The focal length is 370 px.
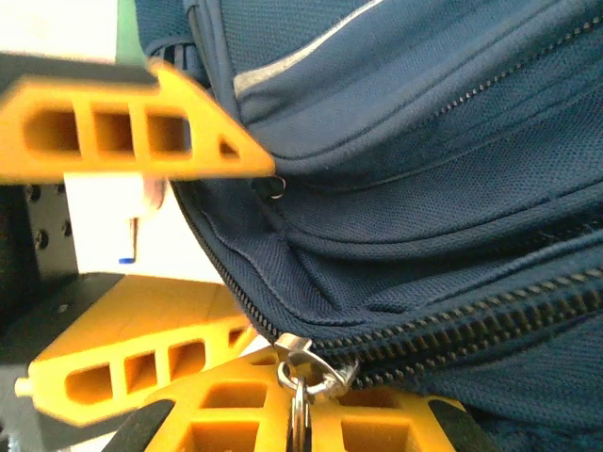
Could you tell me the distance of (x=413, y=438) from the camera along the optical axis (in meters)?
0.06

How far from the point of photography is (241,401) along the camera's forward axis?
7.3cm

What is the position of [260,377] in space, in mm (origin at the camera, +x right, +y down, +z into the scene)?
(-8, 30, 72)

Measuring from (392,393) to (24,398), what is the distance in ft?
0.30

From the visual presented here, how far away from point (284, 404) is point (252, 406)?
0.044 ft

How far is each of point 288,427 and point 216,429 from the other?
1.2 centimetres

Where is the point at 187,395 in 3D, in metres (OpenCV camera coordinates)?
(-0.021, 0.030, 0.065)

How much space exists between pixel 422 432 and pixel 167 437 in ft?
0.13

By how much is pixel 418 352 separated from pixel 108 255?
14.08 inches

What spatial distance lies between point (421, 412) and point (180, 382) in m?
0.04

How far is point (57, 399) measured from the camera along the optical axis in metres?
0.09

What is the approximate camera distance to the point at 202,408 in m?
0.06

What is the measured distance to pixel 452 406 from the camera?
0.204 feet

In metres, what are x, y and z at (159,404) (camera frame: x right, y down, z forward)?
(-0.025, 0.031, 0.062)

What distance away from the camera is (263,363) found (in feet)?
0.26

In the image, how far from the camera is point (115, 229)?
35.5 cm

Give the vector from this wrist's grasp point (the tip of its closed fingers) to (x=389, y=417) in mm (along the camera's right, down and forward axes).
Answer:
(13, -4, -34)

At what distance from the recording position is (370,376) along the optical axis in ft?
0.23

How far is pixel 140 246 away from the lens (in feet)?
1.08
